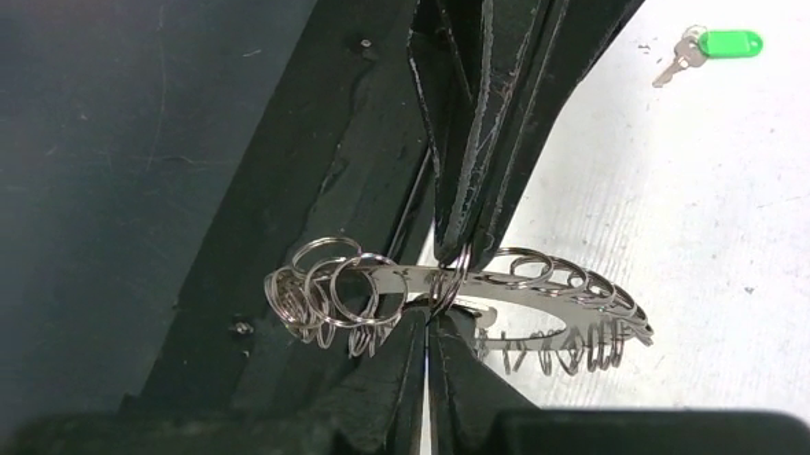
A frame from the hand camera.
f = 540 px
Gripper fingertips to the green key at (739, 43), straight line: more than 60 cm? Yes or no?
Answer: No
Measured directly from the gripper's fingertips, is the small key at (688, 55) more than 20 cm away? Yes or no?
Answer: Yes
